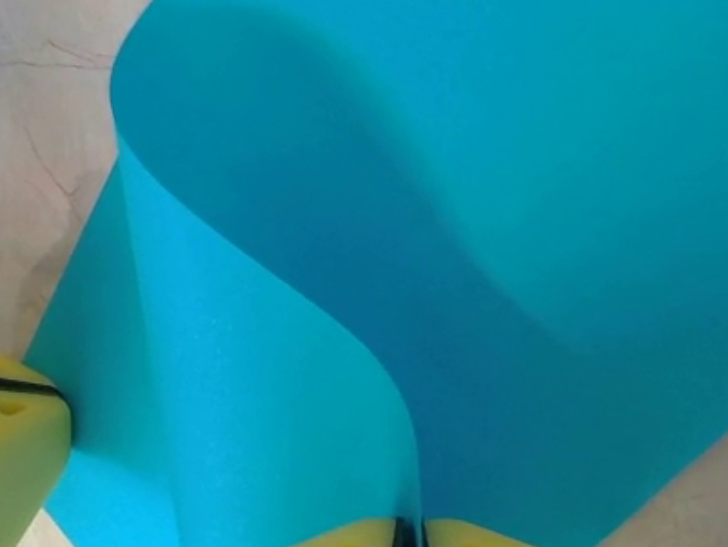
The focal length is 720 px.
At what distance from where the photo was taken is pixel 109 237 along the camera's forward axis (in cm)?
13.0

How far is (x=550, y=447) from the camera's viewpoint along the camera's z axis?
0.307 feet

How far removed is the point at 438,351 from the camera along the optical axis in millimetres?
99

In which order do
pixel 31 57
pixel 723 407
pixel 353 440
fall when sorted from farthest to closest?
1. pixel 31 57
2. pixel 353 440
3. pixel 723 407

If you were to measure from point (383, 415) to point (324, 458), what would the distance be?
0.013m

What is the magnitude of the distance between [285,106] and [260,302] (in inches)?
1.16

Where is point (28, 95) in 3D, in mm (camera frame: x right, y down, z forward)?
(-62, -33, 135)

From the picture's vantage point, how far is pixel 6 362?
14.2 centimetres

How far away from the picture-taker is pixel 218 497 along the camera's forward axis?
0.390 feet

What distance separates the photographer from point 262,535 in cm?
11.6

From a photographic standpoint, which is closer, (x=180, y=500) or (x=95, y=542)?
(x=180, y=500)

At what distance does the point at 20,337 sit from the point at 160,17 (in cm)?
7.4

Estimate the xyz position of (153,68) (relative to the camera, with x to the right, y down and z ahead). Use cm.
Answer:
(-3.3, -3.2, 11.5)

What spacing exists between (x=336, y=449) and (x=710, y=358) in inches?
2.16

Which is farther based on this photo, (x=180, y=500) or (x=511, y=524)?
(x=180, y=500)

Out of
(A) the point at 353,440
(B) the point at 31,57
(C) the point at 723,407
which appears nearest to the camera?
(C) the point at 723,407

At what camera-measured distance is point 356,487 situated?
108 mm

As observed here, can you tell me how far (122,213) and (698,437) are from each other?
0.098 metres

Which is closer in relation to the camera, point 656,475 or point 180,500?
point 656,475

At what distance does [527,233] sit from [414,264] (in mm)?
17

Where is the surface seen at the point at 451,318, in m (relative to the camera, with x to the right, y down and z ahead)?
(0.012, 0.006, 0.097)

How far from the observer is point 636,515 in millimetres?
91

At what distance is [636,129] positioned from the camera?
8.2 centimetres
